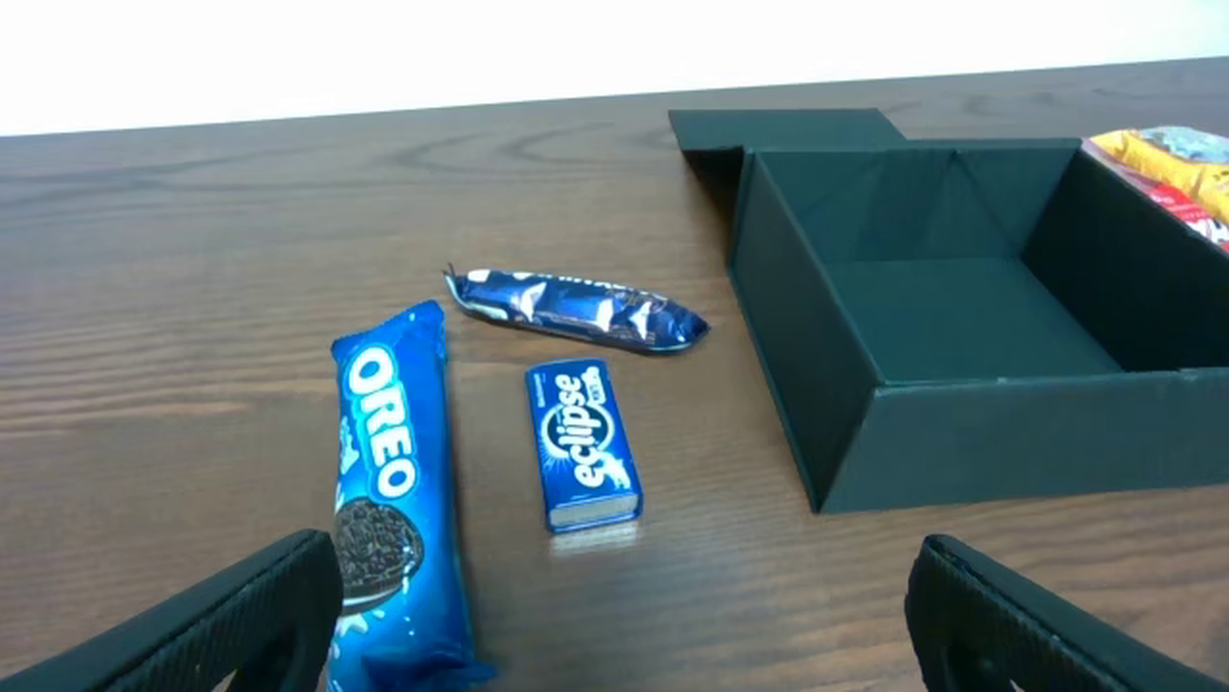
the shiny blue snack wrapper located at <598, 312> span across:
3.1cm
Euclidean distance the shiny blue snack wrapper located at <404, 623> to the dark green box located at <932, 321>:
31.5cm
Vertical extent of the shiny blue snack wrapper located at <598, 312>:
2.8cm
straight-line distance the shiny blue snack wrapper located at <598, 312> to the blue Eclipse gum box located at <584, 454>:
9.1cm
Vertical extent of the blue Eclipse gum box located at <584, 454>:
2.4cm
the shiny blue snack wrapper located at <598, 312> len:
14.0cm
